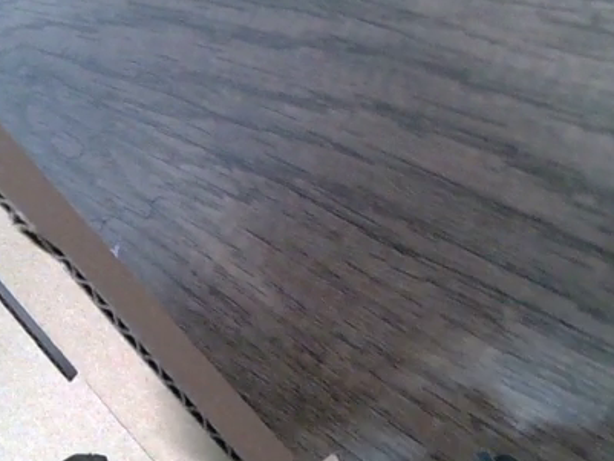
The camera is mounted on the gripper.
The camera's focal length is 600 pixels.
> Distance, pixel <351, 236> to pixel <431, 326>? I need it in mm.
26
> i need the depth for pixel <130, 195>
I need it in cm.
17.4
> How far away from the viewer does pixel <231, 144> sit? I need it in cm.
15.0
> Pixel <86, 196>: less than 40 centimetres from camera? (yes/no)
yes
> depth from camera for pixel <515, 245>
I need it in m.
0.103
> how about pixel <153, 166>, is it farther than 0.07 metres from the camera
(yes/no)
yes
